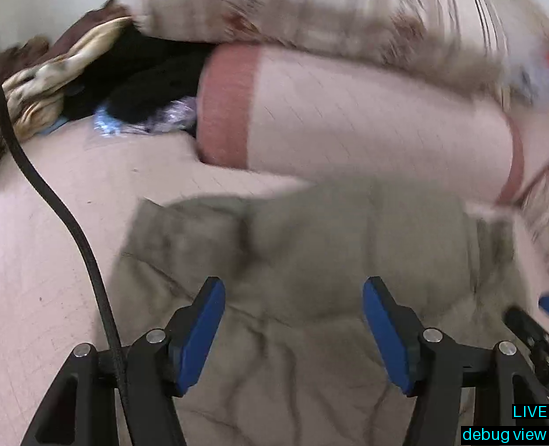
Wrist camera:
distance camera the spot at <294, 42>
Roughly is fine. Its depth is about 16 inches.
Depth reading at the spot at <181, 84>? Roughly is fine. About 19 inches from the camera.
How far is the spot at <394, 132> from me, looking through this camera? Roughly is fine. I'd say 18 inches.
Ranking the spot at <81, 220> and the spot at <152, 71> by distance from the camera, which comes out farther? The spot at <152, 71>.
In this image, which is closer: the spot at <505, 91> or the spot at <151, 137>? The spot at <151, 137> is nearer the lens.
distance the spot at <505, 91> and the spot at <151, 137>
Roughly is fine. Around 40 inches.
